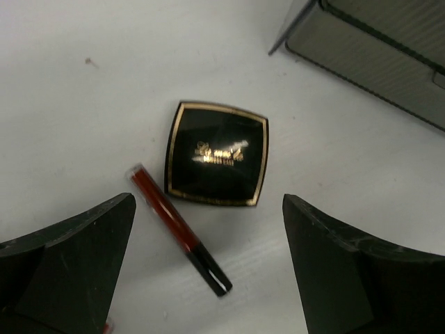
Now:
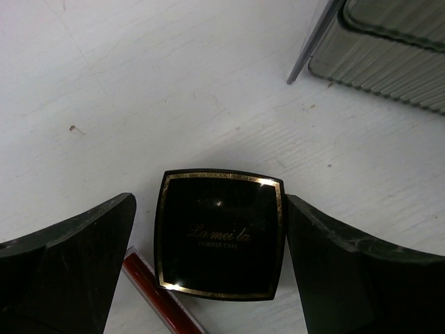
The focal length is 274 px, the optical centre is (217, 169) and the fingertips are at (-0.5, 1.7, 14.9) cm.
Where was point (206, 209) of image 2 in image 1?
[211, 133]
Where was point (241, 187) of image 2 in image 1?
[238, 119]
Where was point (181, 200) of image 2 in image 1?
[191, 124]
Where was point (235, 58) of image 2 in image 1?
[231, 30]
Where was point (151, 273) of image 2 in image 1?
[158, 186]
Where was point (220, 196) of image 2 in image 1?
[221, 124]
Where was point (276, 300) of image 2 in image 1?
[257, 207]
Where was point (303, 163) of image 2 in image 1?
[275, 113]
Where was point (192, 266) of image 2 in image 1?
[197, 176]
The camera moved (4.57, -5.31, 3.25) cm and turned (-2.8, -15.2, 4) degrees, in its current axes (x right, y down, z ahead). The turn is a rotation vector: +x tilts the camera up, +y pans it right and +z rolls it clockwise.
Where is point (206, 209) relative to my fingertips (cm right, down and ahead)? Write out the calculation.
In image 1: (211, 133)
Lens distortion: small
Corrected for the turn = (211, 133) rotated by (2.8, 15.2, -4) degrees = (282, 116)
Parallax in y = 116 − 209 = -93 px
Pixels from centre = 116 − 169 = -53 px
Depth = (focal length × move down − pixels from centre × move ahead) ÷ parallax = (274 × (-5.31) − (-53) × 3.25) ÷ (-93) = (-1454.94 − (-172.25)) ÷ (-93) = -1282.69 ÷ (-93) = 13.8 cm
Right of the camera = (x − centre x) × depth ÷ focal length = (206 − 217) × 13.8 ÷ 274 = -0.6 cm
Down from the camera = (y − centre y) × depth ÷ focal length = (209 − 169) × 13.8 ÷ 274 = 2.0 cm
Offset = (right, down, depth) − fingertips = (-0.6, 2.0, 13.8) − (-0.5, 1.7, 14.9) = (-0.1, 0.3, -1.1) cm
Is that point where the fingertips would close? yes
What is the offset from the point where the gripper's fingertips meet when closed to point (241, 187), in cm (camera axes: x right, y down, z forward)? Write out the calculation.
In image 1: (238, 119)
Lens distortion: small
Corrected for the turn = (238, 119) rotated by (2.8, 15.2, -4) degrees = (311, 98)
Parallax in y = 98 − 187 = -89 px
Pixels from centre = 98 − 169 = -71 px
Depth = (focal length × move down − pixels from centre × move ahead) ÷ parallax = (274 × (-5.31) − (-71) × 3.25) ÷ (-89) = (-1454.94 − (-230.75)) ÷ (-89) = -1224.19 ÷ (-89) = 13.8 cm
Right of the camera = (x − centre x) × depth ÷ focal length = (241 − 217) × 13.8 ÷ 274 = 1.2 cm
Down from the camera = (y − centre y) × depth ÷ focal length = (187 − 169) × 13.8 ÷ 274 = 0.9 cm
Offset = (right, down, depth) − fingertips = (1.2, 0.9, 13.8) − (-0.5, 1.7, 14.9) = (1.7, -0.8, -1.1) cm
Is that point where the fingertips would close? maybe
